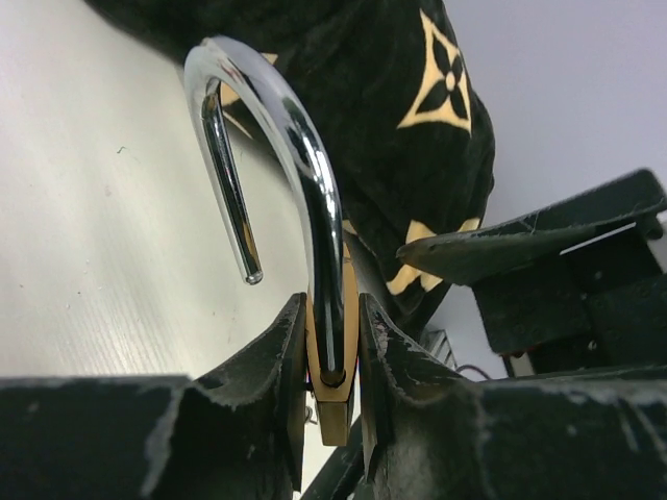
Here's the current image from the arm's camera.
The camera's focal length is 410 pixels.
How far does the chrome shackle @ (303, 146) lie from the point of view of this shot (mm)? 96 millimeters
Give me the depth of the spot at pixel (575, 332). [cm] 19.0 centimeters
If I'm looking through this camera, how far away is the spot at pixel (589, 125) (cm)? 63.5 centimeters
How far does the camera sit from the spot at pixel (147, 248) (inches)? 11.1 inches
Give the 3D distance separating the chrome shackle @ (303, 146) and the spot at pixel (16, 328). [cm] 19.7 centimeters
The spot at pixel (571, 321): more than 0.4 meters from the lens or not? no
